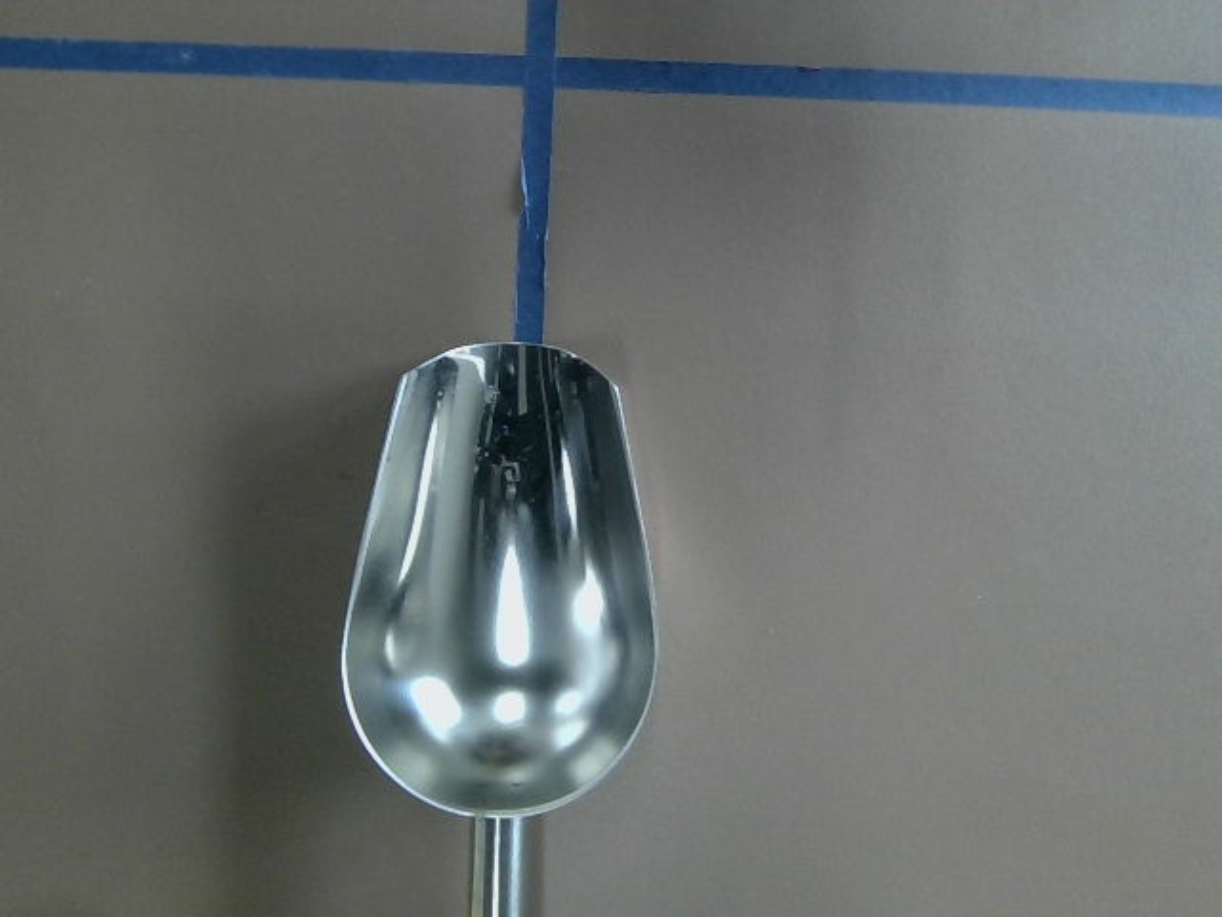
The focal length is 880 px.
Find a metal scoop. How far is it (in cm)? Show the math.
Location: (499, 635)
Opposite edges: (346, 630), (653, 630)
Size in pixels = 653 - 346 = 307 px
Actual size ~ 9.7 cm
Depth = focal length * actual size / size in pixels = 880 * 9.7 / 307 = 27.8 cm
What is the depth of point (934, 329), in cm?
30.3
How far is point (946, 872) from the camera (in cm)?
32.5
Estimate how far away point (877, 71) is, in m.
0.293
